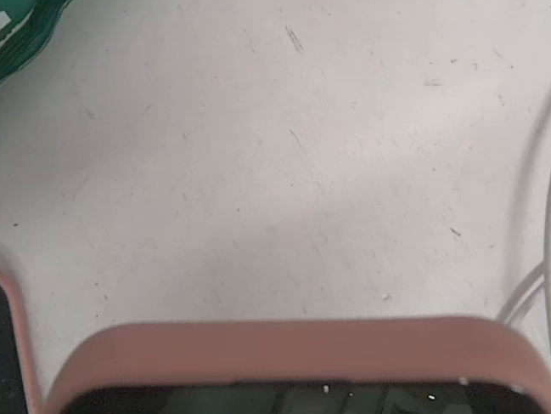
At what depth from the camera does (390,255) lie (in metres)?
0.25

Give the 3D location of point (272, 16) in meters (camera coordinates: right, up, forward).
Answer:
(-0.001, 0.075, 0.234)

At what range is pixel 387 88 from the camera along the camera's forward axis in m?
0.25

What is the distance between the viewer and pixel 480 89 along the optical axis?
0.27 m

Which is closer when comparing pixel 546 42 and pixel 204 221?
pixel 204 221

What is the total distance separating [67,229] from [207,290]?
5.7cm

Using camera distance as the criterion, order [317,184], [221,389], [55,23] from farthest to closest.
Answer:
1. [317,184]
2. [55,23]
3. [221,389]

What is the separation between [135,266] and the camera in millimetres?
216

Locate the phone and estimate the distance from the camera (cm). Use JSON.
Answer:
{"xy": [301, 390], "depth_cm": 8.0}

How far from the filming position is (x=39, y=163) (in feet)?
0.68

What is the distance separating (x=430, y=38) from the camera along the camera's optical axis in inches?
10.14

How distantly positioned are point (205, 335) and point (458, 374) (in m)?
0.03

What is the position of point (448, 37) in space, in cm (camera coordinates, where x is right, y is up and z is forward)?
(8.0, 7.4, 26.1)

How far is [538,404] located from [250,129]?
0.550ft

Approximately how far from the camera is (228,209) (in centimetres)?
22.7

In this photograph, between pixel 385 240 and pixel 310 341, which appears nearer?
pixel 310 341

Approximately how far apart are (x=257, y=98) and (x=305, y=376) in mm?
165

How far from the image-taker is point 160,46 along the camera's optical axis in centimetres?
21.9
